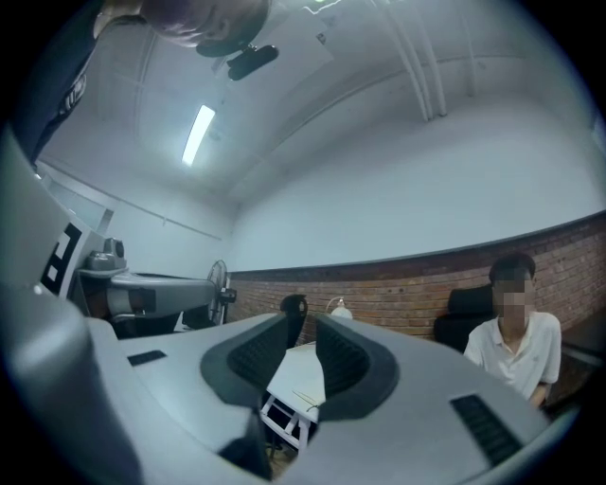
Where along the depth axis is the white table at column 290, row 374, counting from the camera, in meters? About 0.553 m from the camera.
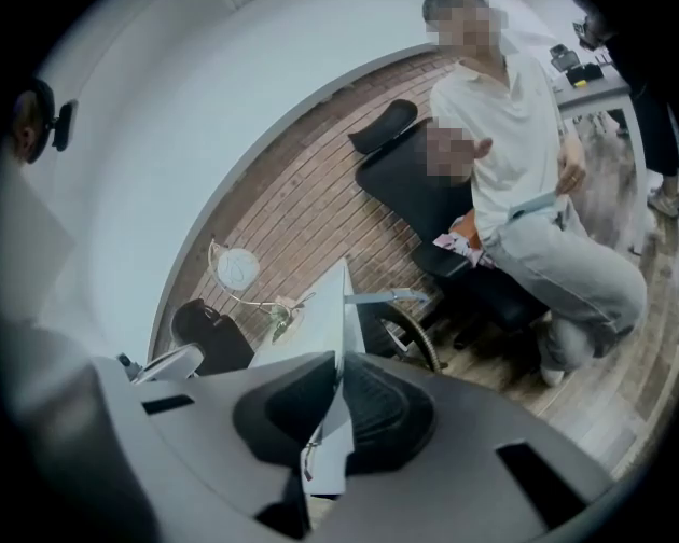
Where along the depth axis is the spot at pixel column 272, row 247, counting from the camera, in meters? About 0.836 m from the camera.
